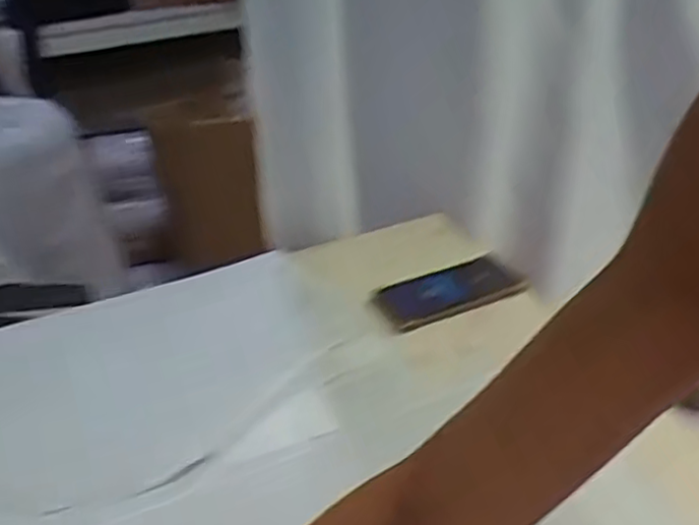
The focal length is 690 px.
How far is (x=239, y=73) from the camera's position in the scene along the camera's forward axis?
1.742 metres

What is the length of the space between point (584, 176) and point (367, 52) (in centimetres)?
39.4

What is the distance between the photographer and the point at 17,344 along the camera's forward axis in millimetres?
749

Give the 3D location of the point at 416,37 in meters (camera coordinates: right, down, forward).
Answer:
(0.097, -0.328, 1.008)

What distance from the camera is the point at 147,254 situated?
2.036m

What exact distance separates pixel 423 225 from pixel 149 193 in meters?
1.478

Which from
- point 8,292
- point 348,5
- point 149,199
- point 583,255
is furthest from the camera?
point 149,199

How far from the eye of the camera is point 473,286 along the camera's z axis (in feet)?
2.591

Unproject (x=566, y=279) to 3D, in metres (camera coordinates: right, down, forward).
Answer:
(0.348, 0.027, 1.110)

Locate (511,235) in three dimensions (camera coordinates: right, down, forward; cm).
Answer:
(24.5, -4.1, 104.7)

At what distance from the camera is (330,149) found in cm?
96.9

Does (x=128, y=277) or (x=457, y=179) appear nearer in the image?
(x=457, y=179)

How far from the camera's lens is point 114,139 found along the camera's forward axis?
6.696 ft

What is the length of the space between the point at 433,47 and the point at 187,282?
1.674 feet

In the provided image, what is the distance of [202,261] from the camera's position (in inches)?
89.53

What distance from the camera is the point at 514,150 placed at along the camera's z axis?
3.312 ft

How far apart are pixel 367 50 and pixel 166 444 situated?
57.7cm

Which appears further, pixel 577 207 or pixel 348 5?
pixel 577 207

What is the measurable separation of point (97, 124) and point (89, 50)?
26.5 cm

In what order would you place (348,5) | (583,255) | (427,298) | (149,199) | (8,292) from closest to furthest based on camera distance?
(427,298), (348,5), (8,292), (583,255), (149,199)

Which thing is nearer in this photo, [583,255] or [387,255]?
[387,255]

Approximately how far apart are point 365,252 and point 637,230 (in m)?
0.633

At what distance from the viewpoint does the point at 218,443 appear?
718 millimetres
